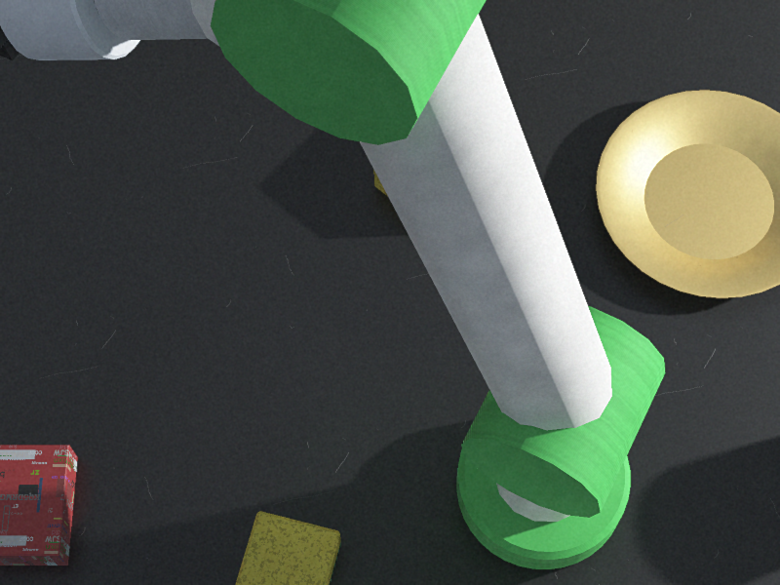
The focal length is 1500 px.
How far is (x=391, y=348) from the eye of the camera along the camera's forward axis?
103.2cm

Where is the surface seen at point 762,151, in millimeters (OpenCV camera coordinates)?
(269, -102, 1082)

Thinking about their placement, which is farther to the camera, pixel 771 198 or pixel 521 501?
pixel 771 198

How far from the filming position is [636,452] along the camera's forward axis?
100.1 cm

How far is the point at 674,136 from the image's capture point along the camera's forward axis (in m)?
1.088

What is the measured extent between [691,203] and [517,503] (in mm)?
275

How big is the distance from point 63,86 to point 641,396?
20.65 inches

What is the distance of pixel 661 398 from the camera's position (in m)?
1.017

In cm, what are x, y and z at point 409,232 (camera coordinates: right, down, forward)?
(0.8, -2.7, 66.5)

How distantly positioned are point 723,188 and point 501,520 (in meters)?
0.304

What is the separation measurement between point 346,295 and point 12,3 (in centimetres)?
40.0

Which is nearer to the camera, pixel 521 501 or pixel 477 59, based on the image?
pixel 477 59

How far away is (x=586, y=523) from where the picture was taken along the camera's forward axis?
0.947m

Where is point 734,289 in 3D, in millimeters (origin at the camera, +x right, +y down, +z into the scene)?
(236, -2, 1029)

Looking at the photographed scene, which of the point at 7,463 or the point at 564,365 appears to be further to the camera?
the point at 7,463

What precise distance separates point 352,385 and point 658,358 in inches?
10.16

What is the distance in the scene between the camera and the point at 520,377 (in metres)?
0.749

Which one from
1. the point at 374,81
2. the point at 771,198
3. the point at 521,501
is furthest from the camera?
the point at 771,198

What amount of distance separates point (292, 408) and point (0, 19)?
38.7 centimetres

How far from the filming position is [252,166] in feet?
3.576

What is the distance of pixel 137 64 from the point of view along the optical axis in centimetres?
112.5

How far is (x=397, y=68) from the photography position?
51.3 cm

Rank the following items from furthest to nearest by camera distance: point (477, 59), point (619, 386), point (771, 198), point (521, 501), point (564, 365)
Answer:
point (771, 198), point (521, 501), point (619, 386), point (564, 365), point (477, 59)
